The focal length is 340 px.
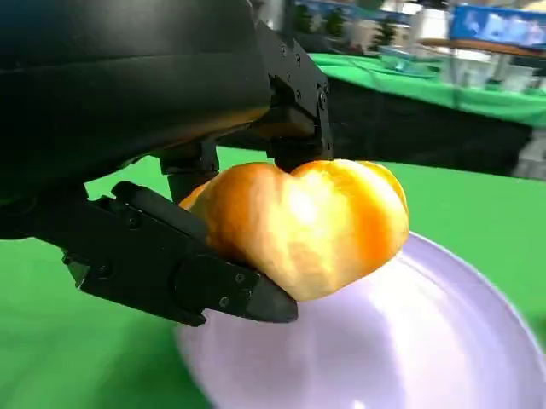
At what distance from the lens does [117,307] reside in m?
0.198

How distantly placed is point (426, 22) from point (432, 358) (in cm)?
200.3

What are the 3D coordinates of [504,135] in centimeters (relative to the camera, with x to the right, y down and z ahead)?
(53.7, -16.9, 78.7)

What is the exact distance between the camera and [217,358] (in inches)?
6.61

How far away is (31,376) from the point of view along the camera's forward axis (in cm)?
15.5

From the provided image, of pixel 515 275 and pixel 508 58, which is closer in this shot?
pixel 515 275

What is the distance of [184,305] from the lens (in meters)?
0.091

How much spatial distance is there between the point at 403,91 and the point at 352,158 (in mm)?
191

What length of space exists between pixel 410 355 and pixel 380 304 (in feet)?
0.131

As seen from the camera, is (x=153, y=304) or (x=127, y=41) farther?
(x=153, y=304)

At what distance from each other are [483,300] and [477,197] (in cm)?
24.2

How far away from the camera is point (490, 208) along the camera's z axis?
39.1cm

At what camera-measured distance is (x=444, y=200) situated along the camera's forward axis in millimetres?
397

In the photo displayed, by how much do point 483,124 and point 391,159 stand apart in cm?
22.0

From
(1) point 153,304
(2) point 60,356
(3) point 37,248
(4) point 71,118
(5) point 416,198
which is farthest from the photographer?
(5) point 416,198

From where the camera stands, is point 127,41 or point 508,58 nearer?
point 127,41

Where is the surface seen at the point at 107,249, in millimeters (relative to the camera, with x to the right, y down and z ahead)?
(-40, 10, 78)

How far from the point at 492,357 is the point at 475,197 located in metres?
0.281

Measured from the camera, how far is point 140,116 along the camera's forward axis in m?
0.062

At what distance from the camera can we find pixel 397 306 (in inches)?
8.69

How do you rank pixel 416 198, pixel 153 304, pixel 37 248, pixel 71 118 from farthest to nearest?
pixel 416 198 → pixel 37 248 → pixel 153 304 → pixel 71 118

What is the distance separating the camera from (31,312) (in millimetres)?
188

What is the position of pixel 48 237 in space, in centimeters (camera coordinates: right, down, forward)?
(-4.8, 0.7, 7.0)
